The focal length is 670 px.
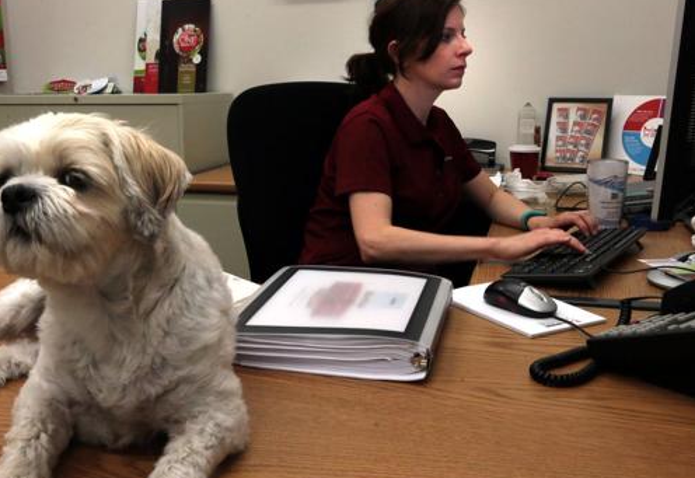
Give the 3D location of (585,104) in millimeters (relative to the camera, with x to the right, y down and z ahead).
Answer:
(933, -532, 2702)

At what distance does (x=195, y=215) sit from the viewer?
8.27 feet

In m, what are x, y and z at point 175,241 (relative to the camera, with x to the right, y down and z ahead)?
(-0.20, 0.00, 0.76)

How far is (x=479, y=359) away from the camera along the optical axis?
903mm

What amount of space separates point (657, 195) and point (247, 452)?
69 cm

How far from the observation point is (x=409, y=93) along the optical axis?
1749mm

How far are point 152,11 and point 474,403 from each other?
277 centimetres

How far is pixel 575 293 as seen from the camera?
3.91 ft

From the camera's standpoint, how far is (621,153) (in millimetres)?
2677

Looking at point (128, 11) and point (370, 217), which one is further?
point (128, 11)

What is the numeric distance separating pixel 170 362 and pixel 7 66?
3148mm

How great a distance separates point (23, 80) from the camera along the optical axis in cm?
330

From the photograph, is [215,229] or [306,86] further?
[215,229]

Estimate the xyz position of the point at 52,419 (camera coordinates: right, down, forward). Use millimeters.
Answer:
(-306, 187, 682)

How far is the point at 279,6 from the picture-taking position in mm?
2924

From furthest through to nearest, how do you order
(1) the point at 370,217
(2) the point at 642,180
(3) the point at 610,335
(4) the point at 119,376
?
(2) the point at 642,180 > (1) the point at 370,217 > (3) the point at 610,335 > (4) the point at 119,376

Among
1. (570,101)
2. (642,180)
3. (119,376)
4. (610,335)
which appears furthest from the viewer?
(570,101)

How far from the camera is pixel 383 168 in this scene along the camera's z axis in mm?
1575

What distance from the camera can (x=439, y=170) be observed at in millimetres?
1778

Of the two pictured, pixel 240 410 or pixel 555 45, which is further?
pixel 555 45

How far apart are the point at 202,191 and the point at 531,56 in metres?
1.43

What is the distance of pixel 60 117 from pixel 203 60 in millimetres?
2377

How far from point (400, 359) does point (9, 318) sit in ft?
1.91
